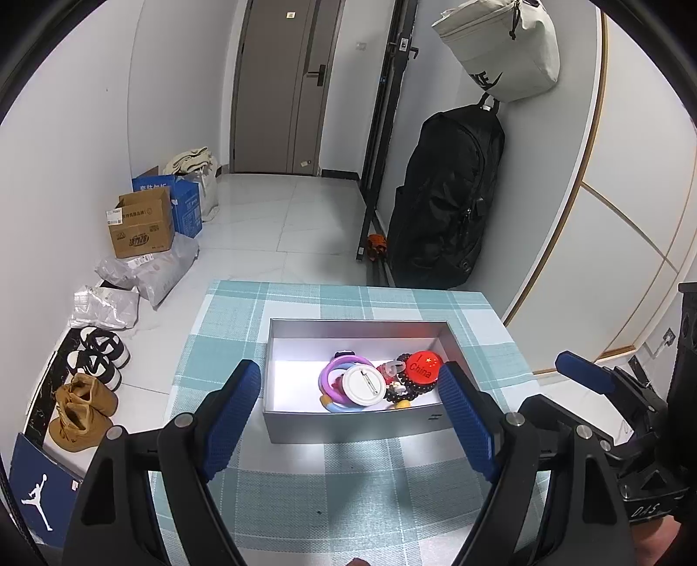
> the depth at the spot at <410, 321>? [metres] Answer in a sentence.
Looking through the camera, the spot at <410, 321> is about 0.266m away.
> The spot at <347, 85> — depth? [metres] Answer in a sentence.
From the viewpoint of this photo, the spot at <347, 85> is 1.803m away.
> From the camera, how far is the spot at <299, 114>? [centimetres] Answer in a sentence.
The spot at <299, 114> appears at a camera distance of 195.8cm.
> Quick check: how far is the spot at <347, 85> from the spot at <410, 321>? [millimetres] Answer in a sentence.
Taking depth into account, the spot at <347, 85> and the spot at <410, 321> are 2422mm apart.
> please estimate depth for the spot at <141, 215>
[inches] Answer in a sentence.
The camera is separated from the spot at <141, 215> by 30.1in.
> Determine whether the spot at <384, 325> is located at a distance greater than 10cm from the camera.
Yes.
